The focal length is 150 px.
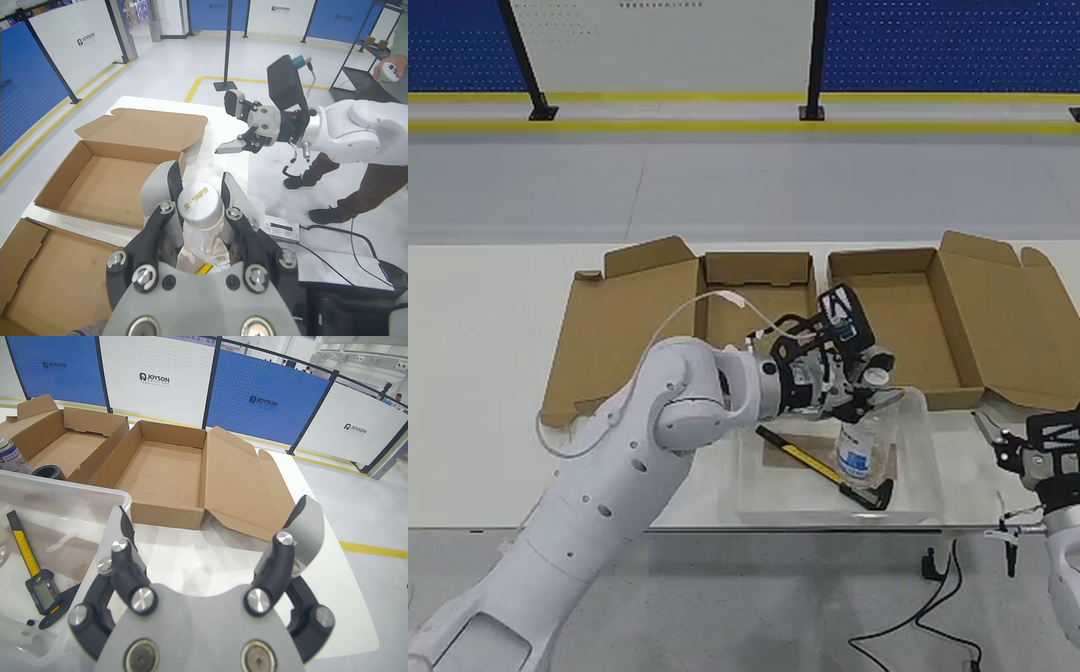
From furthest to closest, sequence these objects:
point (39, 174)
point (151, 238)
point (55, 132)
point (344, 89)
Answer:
point (344, 89)
point (55, 132)
point (39, 174)
point (151, 238)

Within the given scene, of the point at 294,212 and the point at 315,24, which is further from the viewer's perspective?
the point at 315,24

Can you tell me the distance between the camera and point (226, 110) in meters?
0.340

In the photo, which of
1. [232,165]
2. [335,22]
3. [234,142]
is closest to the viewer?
[234,142]

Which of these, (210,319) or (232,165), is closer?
(210,319)

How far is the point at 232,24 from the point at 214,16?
18.59 inches

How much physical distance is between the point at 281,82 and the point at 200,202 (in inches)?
7.09

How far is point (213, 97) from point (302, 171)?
1444 millimetres

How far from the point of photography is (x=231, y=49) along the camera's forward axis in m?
3.067

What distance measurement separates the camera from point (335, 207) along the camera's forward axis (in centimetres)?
113.6

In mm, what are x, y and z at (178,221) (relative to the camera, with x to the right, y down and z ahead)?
(-15, 30, 97)

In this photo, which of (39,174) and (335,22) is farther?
(335,22)

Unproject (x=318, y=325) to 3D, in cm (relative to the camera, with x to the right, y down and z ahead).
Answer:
(51.3, 65.8, 58.3)

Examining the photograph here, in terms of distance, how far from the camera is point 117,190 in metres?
0.426

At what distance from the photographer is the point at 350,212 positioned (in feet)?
2.889

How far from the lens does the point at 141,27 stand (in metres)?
3.754

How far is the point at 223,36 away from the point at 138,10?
2145mm

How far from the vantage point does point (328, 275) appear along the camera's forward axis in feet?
2.012

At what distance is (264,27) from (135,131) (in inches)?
186.57

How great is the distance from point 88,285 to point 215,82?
258.4 centimetres

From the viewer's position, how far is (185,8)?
128.70 inches

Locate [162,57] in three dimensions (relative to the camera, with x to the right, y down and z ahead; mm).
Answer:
(-778, -2318, 2908)

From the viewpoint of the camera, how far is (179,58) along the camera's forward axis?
2851 millimetres
